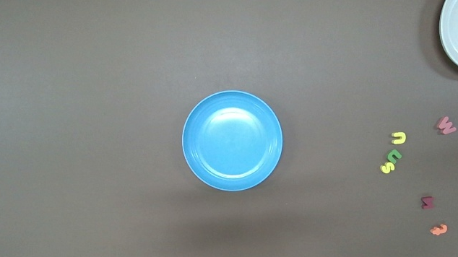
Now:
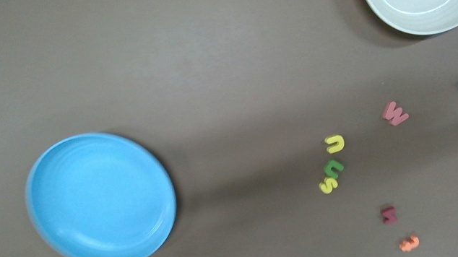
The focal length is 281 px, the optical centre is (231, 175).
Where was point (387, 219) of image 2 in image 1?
[425, 205]
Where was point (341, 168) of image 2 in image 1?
[399, 157]
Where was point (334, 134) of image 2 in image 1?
[400, 131]
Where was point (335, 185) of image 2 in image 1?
[392, 169]
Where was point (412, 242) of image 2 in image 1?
[441, 228]
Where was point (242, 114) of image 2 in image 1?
[339, 103]
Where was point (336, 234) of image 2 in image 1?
[384, 207]
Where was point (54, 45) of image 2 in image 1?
[232, 32]
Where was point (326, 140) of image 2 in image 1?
[393, 134]
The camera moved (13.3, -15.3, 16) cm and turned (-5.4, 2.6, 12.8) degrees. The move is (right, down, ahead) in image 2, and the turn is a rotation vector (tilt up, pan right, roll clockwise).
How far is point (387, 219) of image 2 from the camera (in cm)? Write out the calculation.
Match in image 1: (425, 205)
Lens distortion: small
Corrected for the turn = (425, 205) rotated by (5.4, -2.6, -12.8) degrees = (406, 137)
Shift in y = 137 - 219 = -82 px
Pixels from centre = 137 - 175 = -38 px
Depth = (focal length · move down - pixels from centre · move ahead) / shift = (281 · (-15.3) - (-38) · 16) / (-82) = (-4299.3 - (-608)) / (-82) = -3691.3 / (-82) = 45.0 cm
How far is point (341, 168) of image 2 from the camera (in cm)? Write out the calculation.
Match in image 1: (399, 157)
Lens distortion: small
Corrected for the turn = (399, 157) rotated by (5.4, -2.6, -12.8) degrees = (374, 96)
Shift in y = 96 - 168 = -72 px
Pixels from centre = 96 - 175 = -79 px
Depth = (focal length · move down - pixels from centre · move ahead) / shift = (281 · (-15.3) - (-79) · 16) / (-72) = (-4299.3 - (-1264)) / (-72) = -3035.3 / (-72) = 42.2 cm
